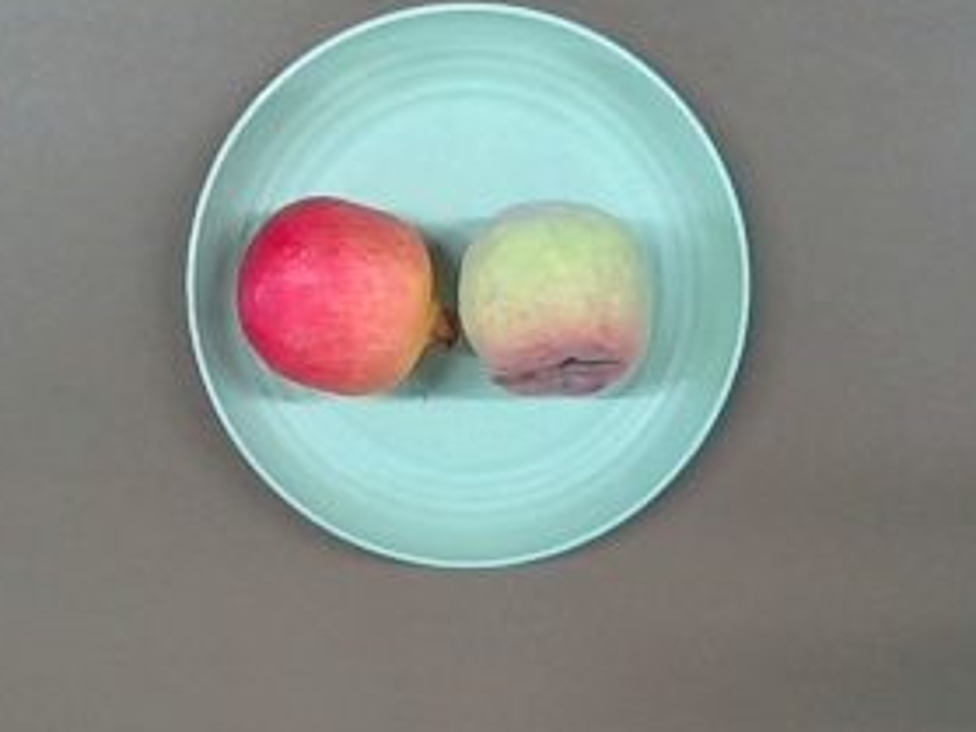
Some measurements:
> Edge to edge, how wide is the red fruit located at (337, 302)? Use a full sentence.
The physical width of the red fruit located at (337, 302) comes out to 0.072 metres.
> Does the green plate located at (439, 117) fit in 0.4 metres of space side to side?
yes
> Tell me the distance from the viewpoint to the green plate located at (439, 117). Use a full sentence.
The green plate located at (439, 117) sits 0.553 metres from the camera.
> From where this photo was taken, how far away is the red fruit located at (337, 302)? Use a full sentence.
The camera sees the red fruit located at (337, 302) at a depth of 0.495 metres.
